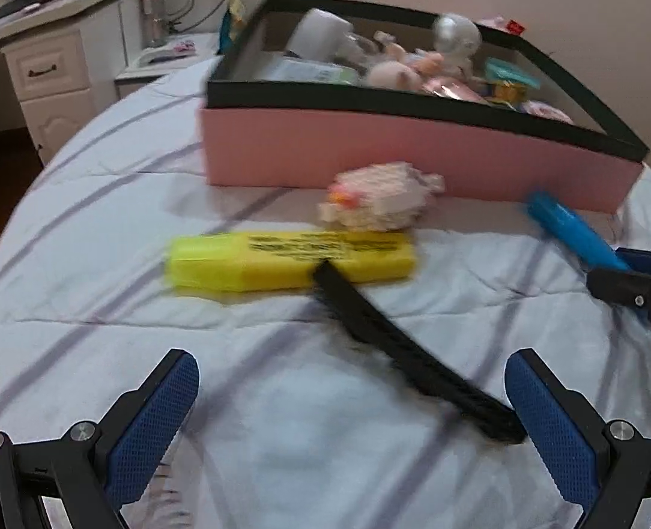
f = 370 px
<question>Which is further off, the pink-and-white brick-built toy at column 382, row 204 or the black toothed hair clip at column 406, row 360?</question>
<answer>The pink-and-white brick-built toy.</answer>
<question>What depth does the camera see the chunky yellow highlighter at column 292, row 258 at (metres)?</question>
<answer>0.143 m.</answer>
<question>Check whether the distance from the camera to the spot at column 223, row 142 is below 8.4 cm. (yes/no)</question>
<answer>No.</answer>
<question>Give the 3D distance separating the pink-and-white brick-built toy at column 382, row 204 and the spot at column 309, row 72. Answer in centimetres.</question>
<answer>12.0 cm.</answer>
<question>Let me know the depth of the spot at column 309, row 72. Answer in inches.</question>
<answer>8.2 in.</answer>
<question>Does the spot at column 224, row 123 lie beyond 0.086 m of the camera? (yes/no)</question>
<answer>Yes.</answer>
